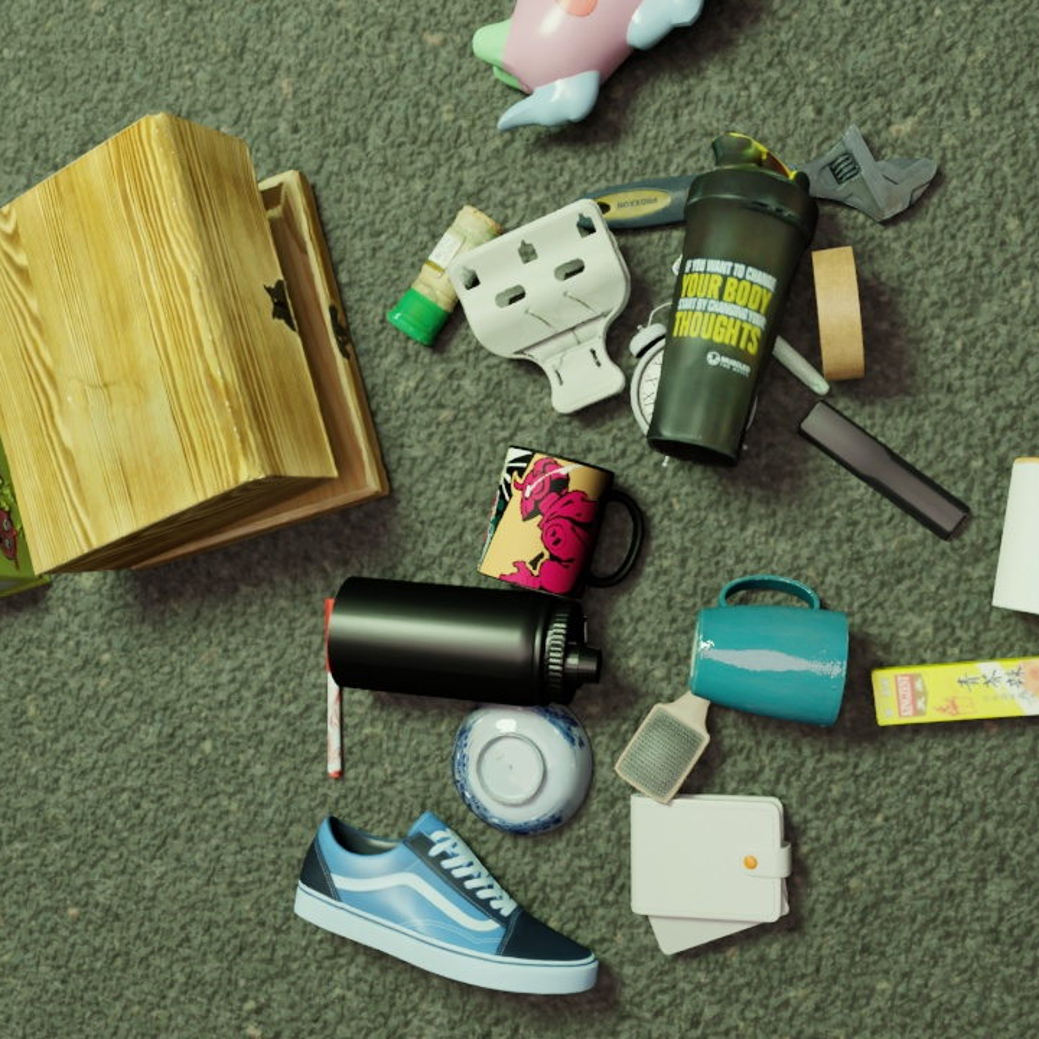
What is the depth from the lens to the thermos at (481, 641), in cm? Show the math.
Edges: (327, 631), (601, 655)
Actual size across the line of sight ~ 20.6 cm
Apparent size = sqrt((601 - 327)**2 + (655 - 631)**2) = 275 px
Focal length ~ 1320 px
Distance from the camera = focal length * actual size / apparent size = 1320 * 20.6 / 275 = 98.9 cm
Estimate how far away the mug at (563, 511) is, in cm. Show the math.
Edges: (493, 506), (645, 543)
Actual size across the line of sight ~ 11.7 cm
Apparent size = sqrt((645 - 493)**2 + (543 - 506)**2) = 156 px
Distance from the camera = focal length * actual size / apparent size = 1320 * 11.7 / 156 = 99.0 cm
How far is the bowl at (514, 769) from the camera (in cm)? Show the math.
Edges: (451, 769), (594, 769)
Actual size across the line of sight ~ 10.8 cm
Apparent size = 594 - 451 = 143 px
Distance from the camera = focal length * actual size / apparent size = 1320 * 10.8 / 143 = 99.7 cm
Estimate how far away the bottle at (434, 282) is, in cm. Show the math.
Edges: (488, 216), (406, 335)
Actual size across the line of sight ~ 11.3 cm
Apparent size = sqrt((488 - 406)**2 + (335 - 216)**2) = 145 px
Distance from the camera = focal length * actual size / apparent size = 1320 * 11.3 / 145 = 102.9 cm
